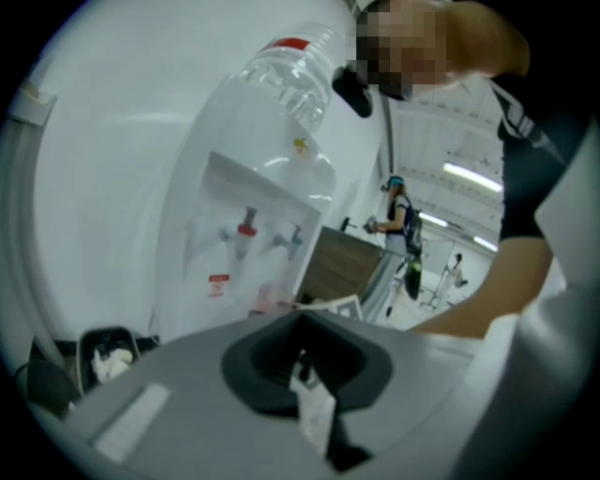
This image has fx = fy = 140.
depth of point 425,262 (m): 2.97
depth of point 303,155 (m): 0.22
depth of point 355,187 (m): 1.41
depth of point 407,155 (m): 2.39
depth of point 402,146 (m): 2.23
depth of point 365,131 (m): 1.10
